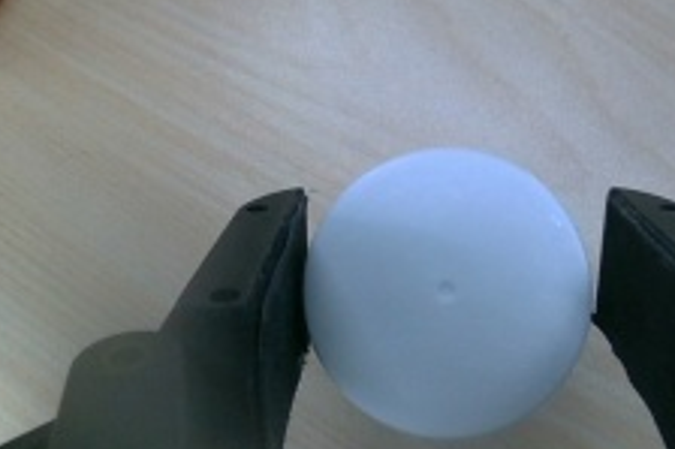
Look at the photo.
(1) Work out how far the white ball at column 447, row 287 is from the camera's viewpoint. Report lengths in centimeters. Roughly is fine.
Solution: Roughly 9 cm.
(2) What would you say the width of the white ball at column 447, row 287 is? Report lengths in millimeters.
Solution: Roughly 38 mm.
